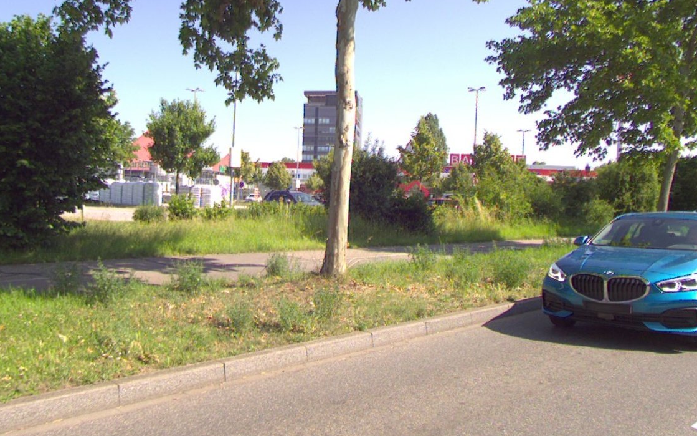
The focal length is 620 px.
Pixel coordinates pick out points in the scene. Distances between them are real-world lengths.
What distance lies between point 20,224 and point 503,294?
9727 millimetres

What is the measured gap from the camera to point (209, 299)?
25.6 ft

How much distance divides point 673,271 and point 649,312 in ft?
1.62

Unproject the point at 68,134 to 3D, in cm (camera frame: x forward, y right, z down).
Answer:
(1165, -557, -160)

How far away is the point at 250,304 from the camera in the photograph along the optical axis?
7.84 meters

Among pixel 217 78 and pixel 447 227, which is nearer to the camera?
pixel 217 78

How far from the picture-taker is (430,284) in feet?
33.2

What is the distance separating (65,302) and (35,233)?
24.3ft

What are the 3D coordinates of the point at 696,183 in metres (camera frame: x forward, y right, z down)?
(44.82, 22.71, -2.20)

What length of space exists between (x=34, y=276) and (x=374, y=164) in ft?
48.2

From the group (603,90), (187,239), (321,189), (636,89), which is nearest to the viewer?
(187,239)

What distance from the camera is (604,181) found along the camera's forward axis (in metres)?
39.1

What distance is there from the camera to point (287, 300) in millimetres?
7039

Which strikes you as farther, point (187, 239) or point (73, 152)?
point (187, 239)

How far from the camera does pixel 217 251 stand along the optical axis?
49.2 ft

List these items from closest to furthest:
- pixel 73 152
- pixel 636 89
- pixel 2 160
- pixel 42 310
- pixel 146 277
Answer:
pixel 42 310, pixel 146 277, pixel 2 160, pixel 73 152, pixel 636 89

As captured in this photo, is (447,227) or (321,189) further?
(447,227)

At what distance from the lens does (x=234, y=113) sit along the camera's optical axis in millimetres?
39944

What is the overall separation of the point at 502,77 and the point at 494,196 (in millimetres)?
10779

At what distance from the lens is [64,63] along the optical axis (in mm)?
11618

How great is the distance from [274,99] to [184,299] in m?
5.87

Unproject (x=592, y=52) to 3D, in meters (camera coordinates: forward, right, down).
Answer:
(19.30, 7.04, -4.69)

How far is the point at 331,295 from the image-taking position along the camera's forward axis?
7309mm
